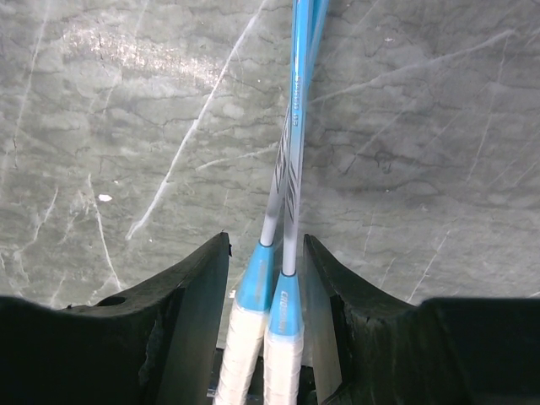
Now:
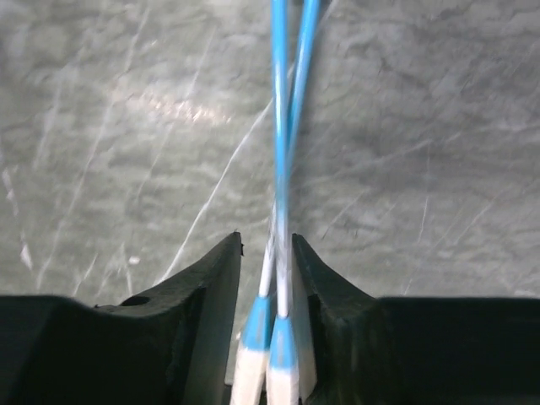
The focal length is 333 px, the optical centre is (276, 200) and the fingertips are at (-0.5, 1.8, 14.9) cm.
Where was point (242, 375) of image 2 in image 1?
[236, 338]
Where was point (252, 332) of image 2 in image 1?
[250, 291]
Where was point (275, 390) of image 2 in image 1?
[275, 358]
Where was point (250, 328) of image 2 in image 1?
[247, 286]
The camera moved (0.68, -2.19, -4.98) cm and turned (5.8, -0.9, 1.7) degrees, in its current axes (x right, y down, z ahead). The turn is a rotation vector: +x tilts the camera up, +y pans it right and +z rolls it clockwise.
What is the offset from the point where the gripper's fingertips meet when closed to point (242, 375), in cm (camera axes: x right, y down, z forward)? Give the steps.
Same point in image 1: (236, 338)
Lens distortion: small
Corrected for the turn = (236, 338) rotated by (-5.8, 0.9, -1.7) degrees = (244, 380)
Disparity in y = 380 - 375 = 5 px, too small to triangulate
Depth ~ 26.2 cm
Right of the camera = (x - centre x) * depth / focal length = (242 - 276) * 26.2 / 333 = -2.7 cm
Down from the camera = (y - centre y) * depth / focal length = (375 - 200) * 26.2 / 333 = 13.8 cm
From the fingertips = (right, down, depth) - fingertips = (-2.7, 13.8, 26.2) - (-0.5, 1.8, 14.9) = (-2.2, 12.0, 11.3) cm
Between the fingers? no
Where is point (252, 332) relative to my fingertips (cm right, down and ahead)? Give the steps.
Same point in image 1: (250, 291)
Lens distortion: small
Corrected for the turn = (250, 291) rotated by (-5.8, 0.9, -1.7) degrees = (258, 329)
Disparity in x = 258 - 252 = 6 px, too small to triangulate
Depth ~ 23.9 cm
Right of the camera = (x - centre x) * depth / focal length = (252 - 276) * 23.9 / 333 = -1.7 cm
Down from the camera = (y - centre y) * depth / focal length = (332 - 200) * 23.9 / 333 = 9.5 cm
From the fingertips = (right, down, depth) - fingertips = (-1.7, 9.5, 23.9) - (-0.5, 1.8, 14.9) = (-1.2, 7.7, 9.0) cm
Between the fingers? no
